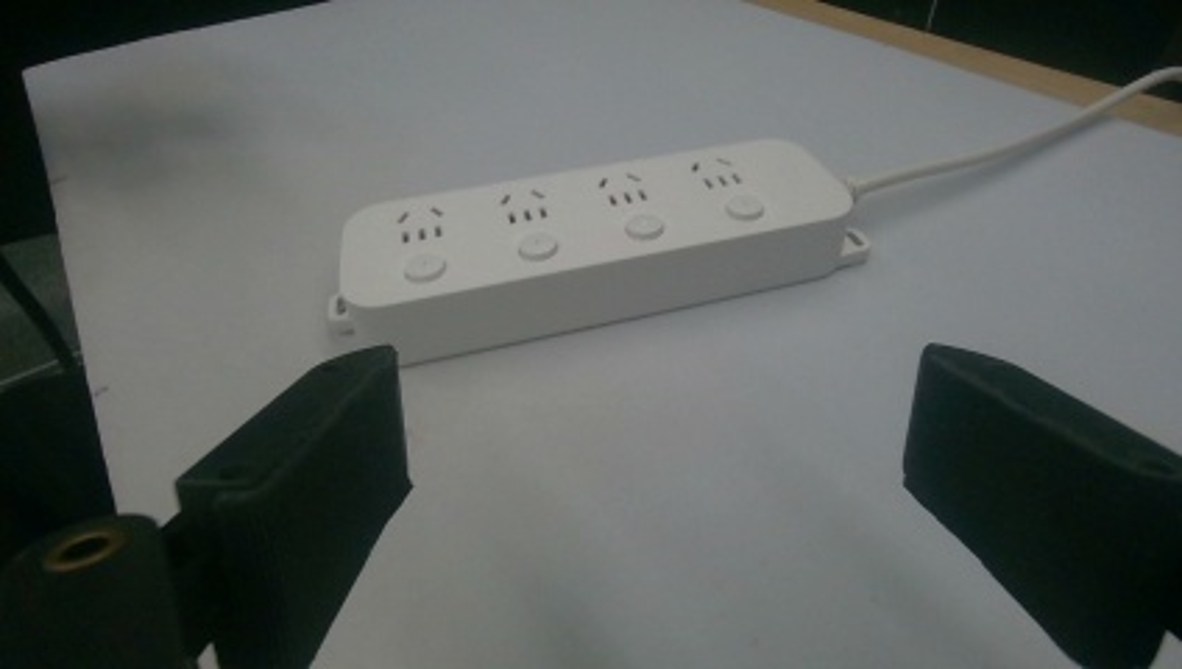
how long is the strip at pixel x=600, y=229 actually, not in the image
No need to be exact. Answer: 20cm
